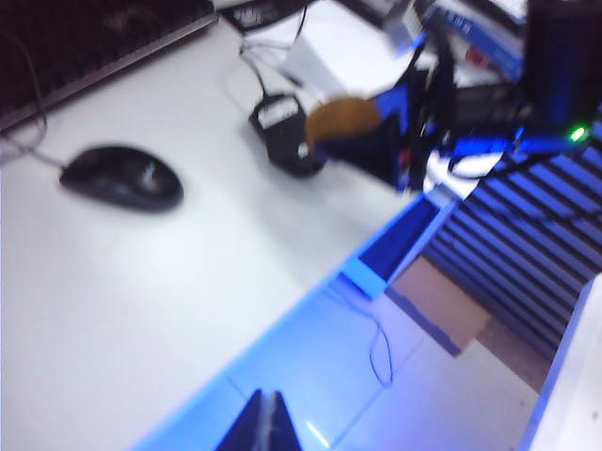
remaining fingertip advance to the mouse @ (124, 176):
29 centimeters
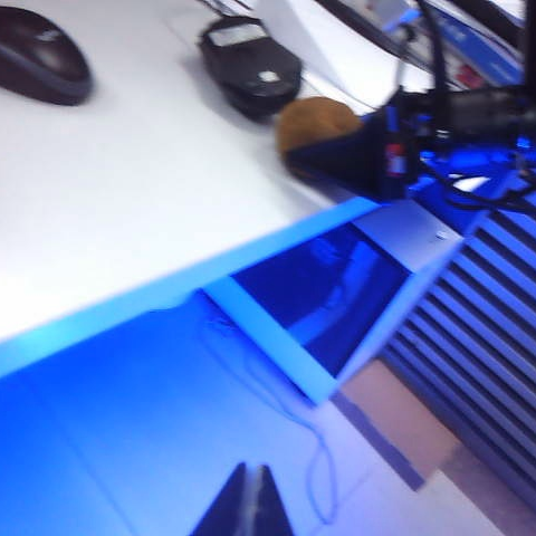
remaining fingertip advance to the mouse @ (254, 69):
36 centimeters
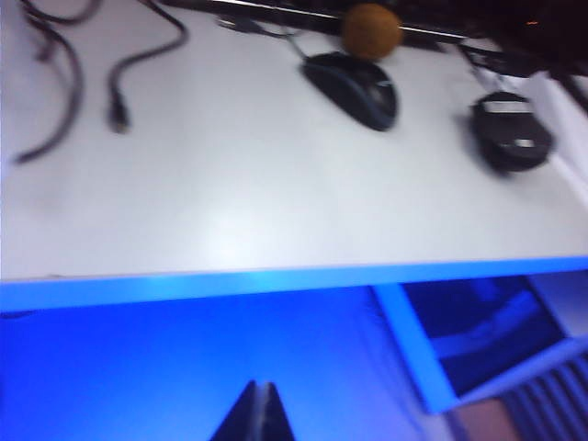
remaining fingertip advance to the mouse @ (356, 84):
33 centimeters
